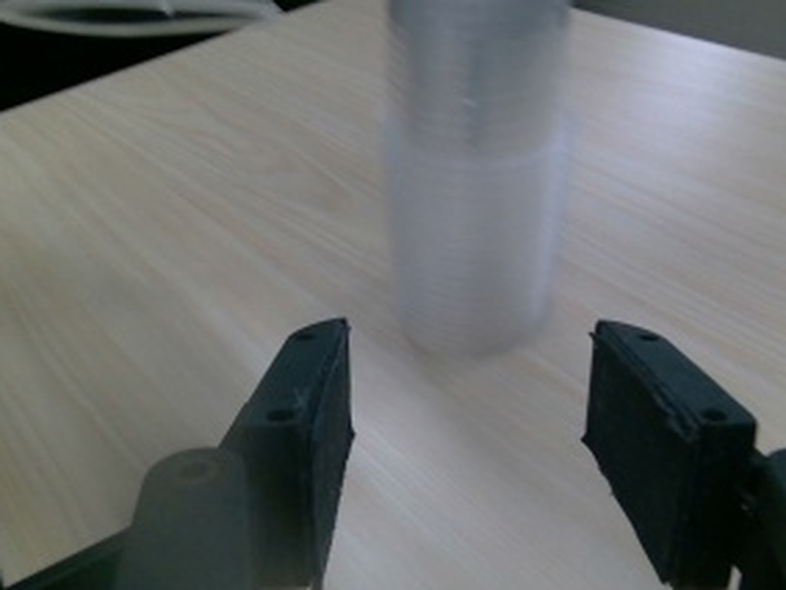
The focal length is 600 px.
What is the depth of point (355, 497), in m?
0.215
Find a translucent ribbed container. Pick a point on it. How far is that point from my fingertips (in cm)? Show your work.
Where the fingertips would meet: pixel (467, 364), depth ≈ 11.2 cm
Translucent ribbed container: pixel (474, 120), depth ≈ 18.8 cm
Forward = object depth - fingertip depth = 18.8 - 11.2 = 7.6 cm
Right of the fingertips ≈ 0.8 cm
Down from the fingertips ≈ -7.2 cm
Distance = √(forward² + right² + down²) = √(7.6² + 0.8² + (-7.2)²) = 10.5 cm
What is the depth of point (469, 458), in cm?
22.4
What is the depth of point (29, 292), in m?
0.304
